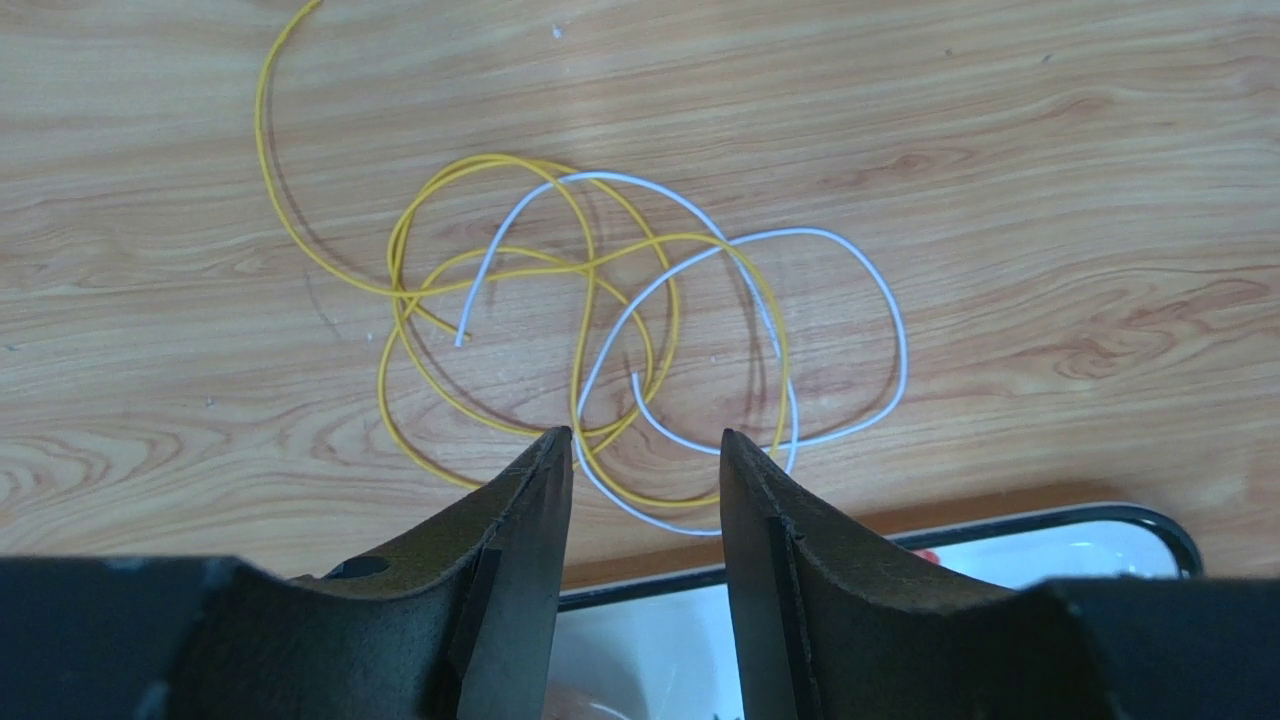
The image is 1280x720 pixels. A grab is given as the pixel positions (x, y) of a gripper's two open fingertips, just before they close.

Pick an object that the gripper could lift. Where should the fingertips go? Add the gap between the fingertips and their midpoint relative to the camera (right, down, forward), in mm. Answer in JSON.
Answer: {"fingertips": [[637, 540], [649, 605]], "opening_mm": 30, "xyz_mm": [-2, 83, 259]}

